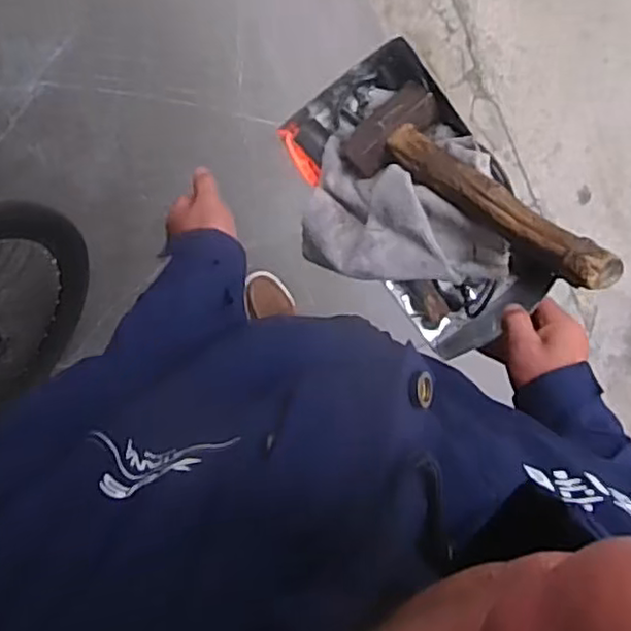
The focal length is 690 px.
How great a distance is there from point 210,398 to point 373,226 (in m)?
0.276

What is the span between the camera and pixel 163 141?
1.533 meters

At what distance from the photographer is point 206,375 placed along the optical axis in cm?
45.9

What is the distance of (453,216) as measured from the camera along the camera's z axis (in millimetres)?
601

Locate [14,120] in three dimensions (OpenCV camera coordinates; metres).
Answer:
(-0.650, -0.422, 1.524)

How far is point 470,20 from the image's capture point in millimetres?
1881

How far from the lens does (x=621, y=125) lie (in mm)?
1910

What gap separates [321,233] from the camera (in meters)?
0.643

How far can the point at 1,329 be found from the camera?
1.219 metres

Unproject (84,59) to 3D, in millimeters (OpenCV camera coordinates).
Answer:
(-498, -551, 1517)

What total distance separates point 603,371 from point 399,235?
56.70 inches

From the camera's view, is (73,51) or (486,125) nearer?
(73,51)

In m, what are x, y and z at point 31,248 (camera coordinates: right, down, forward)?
(-0.498, -0.116, 1.228)

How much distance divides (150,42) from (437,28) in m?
0.781

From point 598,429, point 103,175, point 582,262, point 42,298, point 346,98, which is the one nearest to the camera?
point 582,262

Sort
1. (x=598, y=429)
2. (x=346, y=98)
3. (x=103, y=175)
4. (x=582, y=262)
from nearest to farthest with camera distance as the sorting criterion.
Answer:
(x=582, y=262) < (x=598, y=429) < (x=346, y=98) < (x=103, y=175)

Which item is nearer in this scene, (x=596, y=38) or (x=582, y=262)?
(x=582, y=262)

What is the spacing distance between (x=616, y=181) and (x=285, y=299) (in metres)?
1.020

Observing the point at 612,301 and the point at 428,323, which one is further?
the point at 612,301

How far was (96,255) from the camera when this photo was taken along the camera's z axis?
4.944 feet

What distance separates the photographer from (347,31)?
1.634 m

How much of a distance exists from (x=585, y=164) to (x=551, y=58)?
305 millimetres

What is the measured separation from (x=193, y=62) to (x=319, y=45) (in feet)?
0.930
